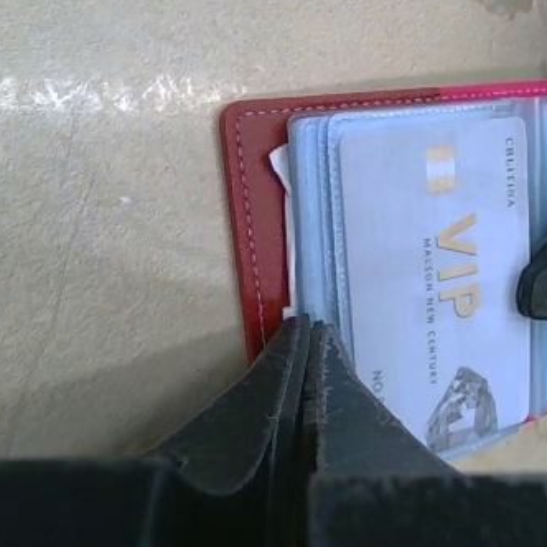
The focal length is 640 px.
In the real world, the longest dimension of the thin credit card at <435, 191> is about 86 mm.
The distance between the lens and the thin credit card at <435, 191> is 159 mm.
